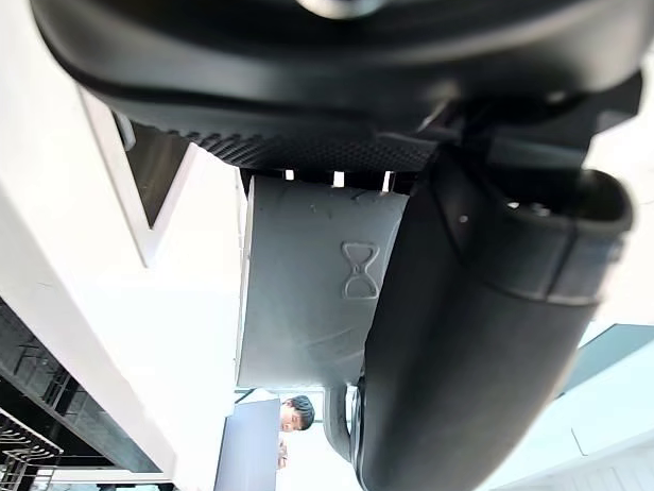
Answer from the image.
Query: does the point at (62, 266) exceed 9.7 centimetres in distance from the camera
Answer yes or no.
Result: yes
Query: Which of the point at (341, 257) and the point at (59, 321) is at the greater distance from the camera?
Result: Probably the point at (59, 321).
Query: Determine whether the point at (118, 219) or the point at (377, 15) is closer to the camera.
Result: That would be the point at (377, 15).
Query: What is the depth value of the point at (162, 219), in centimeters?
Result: The point at (162, 219) sits about 32.2 centimetres away.
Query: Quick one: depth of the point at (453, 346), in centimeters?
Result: Looks like 5.1 centimetres.
